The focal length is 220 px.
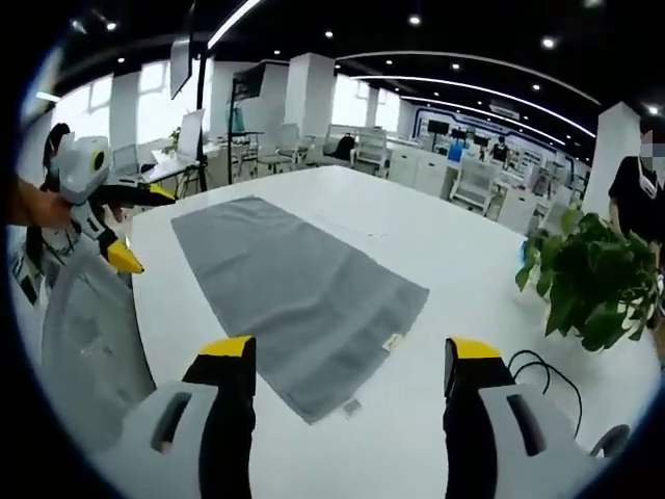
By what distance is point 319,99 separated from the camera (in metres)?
3.92

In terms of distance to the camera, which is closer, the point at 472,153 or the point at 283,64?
the point at 472,153

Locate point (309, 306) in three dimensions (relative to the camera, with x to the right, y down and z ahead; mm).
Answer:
(-60, 111, 372)

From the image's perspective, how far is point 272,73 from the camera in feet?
12.55

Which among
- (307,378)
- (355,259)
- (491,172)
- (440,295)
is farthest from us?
(491,172)

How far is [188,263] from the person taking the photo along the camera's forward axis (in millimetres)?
418

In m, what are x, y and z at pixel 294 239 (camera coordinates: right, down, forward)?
(-0.124, -0.008, 0.552)

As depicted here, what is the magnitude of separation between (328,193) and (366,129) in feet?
8.03

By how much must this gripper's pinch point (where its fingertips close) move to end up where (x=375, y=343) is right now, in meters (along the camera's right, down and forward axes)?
(0.040, 0.103, 0.190)

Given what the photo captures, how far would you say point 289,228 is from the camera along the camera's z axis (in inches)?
23.56

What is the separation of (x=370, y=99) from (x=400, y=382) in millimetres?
7297

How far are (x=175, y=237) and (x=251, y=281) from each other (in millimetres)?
332

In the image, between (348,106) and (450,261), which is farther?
(348,106)

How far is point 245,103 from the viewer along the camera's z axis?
3.78 m

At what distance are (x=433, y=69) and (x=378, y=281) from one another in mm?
5578

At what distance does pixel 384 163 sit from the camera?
9.445 feet

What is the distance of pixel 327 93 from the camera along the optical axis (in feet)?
13.08

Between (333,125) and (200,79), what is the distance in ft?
8.36

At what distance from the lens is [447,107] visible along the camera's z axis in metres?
5.63

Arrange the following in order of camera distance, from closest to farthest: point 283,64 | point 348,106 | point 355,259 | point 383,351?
point 383,351
point 355,259
point 283,64
point 348,106

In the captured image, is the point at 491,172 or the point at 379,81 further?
the point at 379,81

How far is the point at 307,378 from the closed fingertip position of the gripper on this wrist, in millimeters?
193

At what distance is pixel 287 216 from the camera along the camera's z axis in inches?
26.00

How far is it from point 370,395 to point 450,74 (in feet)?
19.17

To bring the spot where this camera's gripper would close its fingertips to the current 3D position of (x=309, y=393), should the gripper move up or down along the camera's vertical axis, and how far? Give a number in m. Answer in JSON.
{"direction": "down", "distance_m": 0.143}

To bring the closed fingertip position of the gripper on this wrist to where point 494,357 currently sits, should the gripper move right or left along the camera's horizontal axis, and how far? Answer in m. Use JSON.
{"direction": "right", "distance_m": 0.057}

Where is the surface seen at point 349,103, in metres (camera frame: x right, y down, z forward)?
(0.185, -3.961, 5.351)
